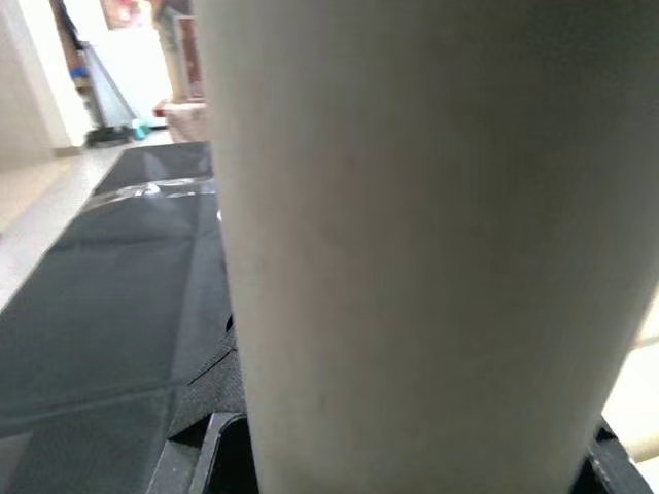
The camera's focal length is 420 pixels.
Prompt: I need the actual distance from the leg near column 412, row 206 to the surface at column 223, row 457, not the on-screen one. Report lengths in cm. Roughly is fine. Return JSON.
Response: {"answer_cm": 5}

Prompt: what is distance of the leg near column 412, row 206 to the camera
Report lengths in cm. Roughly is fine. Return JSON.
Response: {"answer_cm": 4}

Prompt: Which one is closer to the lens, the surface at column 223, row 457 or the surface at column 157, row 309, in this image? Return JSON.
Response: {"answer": "surface at column 223, row 457"}

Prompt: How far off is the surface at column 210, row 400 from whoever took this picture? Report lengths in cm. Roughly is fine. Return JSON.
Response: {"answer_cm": 6}

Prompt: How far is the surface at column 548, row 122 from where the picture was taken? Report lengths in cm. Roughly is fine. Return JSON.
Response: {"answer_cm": 4}

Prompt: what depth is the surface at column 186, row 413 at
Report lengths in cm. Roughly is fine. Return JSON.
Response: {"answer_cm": 6}

